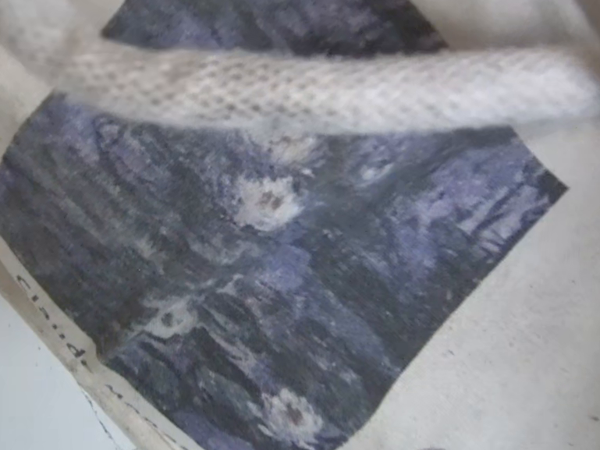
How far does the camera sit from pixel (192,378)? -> Approximately 0.204 m.
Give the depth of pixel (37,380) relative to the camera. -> Approximately 0.251 m.
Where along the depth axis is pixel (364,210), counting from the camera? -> Approximately 0.185 m.
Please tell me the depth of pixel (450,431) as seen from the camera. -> Approximately 0.212 m.
